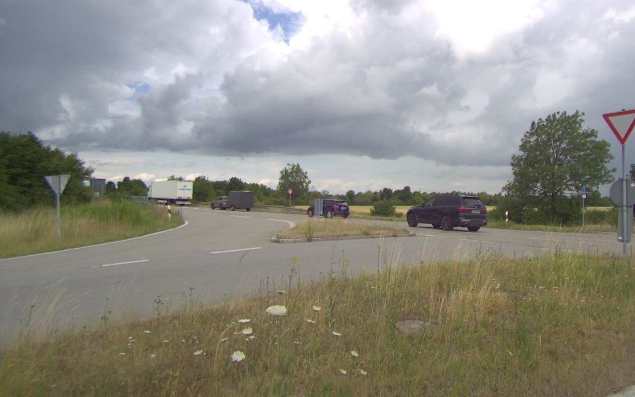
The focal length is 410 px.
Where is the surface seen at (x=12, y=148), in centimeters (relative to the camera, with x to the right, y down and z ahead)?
(-2238, -352, 3122)

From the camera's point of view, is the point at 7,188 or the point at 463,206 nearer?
the point at 463,206

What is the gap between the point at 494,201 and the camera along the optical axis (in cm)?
3482

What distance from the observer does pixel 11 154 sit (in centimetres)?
3285

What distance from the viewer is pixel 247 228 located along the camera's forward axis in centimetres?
1722

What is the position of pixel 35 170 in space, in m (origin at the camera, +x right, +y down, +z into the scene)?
(-21.01, -2.07, 31.70)

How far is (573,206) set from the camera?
29105mm

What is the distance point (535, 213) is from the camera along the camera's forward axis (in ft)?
102

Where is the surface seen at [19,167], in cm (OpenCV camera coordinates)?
(-2176, -219, 3111)

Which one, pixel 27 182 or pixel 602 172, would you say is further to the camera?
pixel 27 182

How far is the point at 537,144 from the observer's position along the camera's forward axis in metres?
30.7

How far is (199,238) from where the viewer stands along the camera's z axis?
1389 cm

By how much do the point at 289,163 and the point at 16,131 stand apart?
30639 millimetres

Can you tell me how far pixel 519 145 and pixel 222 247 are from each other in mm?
27476

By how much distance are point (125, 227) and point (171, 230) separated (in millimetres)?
3649

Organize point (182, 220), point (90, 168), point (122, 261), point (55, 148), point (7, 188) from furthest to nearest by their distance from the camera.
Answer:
point (55, 148) → point (90, 168) → point (7, 188) → point (182, 220) → point (122, 261)

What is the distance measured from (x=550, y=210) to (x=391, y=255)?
1057 inches

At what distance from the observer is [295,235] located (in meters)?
13.4

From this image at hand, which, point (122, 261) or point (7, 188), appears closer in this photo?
point (122, 261)

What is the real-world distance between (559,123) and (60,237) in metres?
34.3

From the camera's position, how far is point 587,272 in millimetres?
5939

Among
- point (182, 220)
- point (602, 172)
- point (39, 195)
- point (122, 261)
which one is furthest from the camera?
point (39, 195)

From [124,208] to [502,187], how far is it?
92.4 feet
